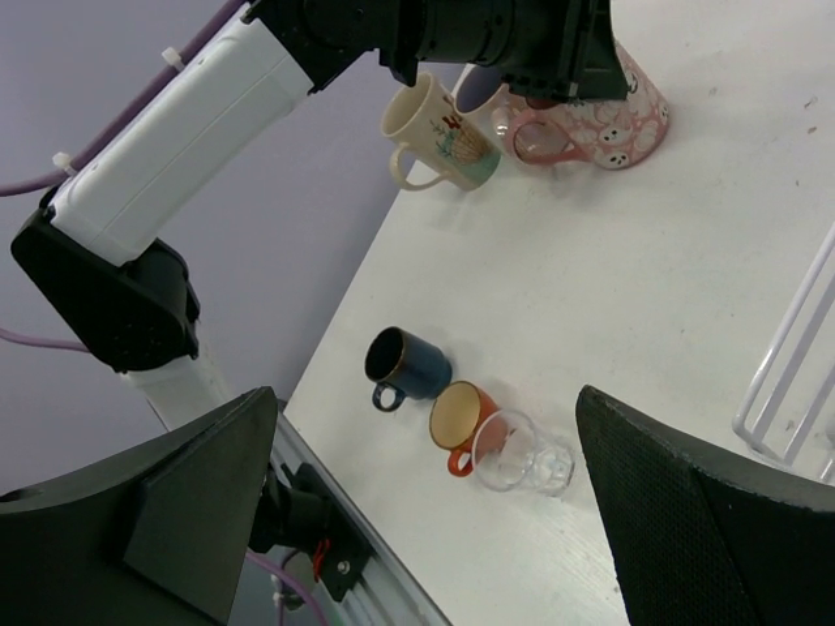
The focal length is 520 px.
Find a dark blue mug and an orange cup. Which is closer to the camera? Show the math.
Dark blue mug: pixel (409, 365), depth ≈ 52.4 cm
Orange cup: pixel (458, 420), depth ≈ 46.2 cm
Depths: 46.2 < 52.4
Closer: orange cup
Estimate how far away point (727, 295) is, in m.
0.385
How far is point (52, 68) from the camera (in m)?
0.598
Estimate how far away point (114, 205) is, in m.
0.318
